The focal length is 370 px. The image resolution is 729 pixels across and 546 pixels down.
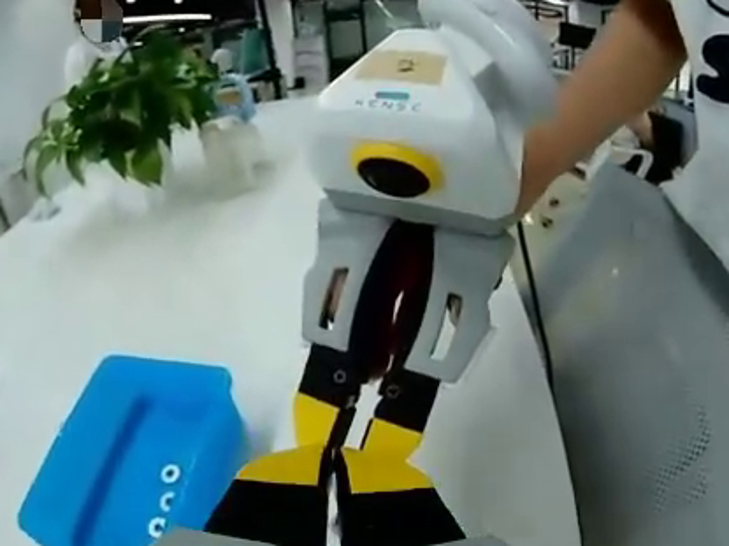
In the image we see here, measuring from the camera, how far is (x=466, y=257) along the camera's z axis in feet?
0.467

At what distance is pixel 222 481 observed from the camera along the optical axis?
8.33 inches

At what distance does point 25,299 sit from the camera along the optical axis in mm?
398

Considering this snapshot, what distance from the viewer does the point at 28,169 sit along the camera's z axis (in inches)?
16.78

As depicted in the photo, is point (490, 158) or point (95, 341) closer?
point (490, 158)

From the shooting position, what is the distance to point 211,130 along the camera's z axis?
54.5 centimetres

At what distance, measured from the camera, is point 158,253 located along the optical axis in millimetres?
476

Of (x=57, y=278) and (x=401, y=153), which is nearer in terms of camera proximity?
(x=401, y=153)

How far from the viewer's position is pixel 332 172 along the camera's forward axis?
0.115m

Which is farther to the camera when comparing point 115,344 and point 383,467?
point 115,344

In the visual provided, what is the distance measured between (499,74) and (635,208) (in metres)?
0.243

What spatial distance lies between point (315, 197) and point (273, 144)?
15.14 inches

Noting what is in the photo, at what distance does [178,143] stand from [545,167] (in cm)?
119.8

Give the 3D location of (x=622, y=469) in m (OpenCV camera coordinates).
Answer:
(0.185, 0.138, 0.188)

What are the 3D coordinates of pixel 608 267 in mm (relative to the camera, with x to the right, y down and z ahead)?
(209, -3, 268)

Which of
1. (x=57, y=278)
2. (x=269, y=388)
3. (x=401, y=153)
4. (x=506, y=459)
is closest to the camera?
(x=401, y=153)

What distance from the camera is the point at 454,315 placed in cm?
14.4

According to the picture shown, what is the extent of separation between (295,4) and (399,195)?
6.022 metres

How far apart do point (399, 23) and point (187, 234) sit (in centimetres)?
589.6

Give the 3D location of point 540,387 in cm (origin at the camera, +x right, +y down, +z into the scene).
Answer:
(14.3, 9.2, 26.7)

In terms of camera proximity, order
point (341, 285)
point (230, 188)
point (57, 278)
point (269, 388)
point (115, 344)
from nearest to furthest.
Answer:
point (341, 285) < point (269, 388) < point (115, 344) < point (57, 278) < point (230, 188)

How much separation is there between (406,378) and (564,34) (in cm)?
495.4

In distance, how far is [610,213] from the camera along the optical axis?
27.0 centimetres
